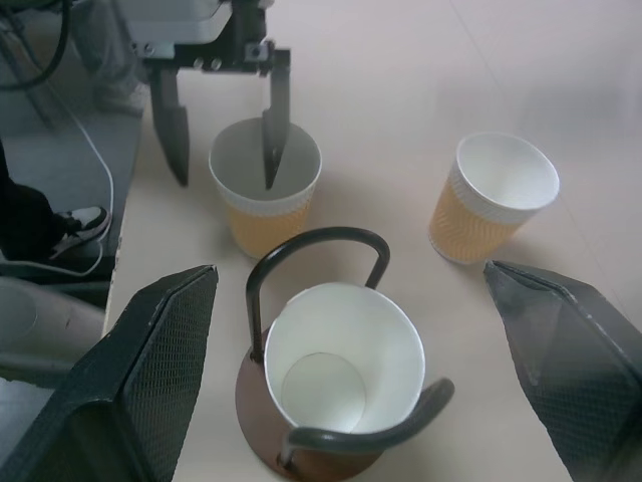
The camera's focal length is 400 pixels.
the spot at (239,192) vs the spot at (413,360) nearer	the spot at (413,360)
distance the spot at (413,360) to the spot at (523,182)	17.8 cm
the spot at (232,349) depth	27.1 cm
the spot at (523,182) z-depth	28.9 cm
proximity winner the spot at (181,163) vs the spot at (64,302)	the spot at (181,163)
